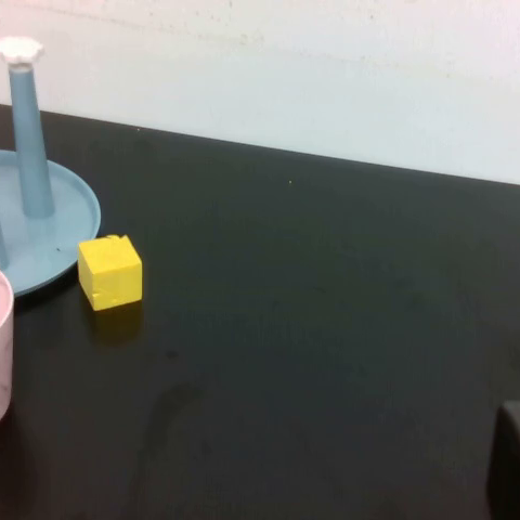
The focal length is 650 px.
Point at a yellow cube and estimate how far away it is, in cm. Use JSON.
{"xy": [111, 273], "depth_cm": 33.2}
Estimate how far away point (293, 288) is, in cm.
37.5
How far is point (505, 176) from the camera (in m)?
0.501
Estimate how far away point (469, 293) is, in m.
0.393
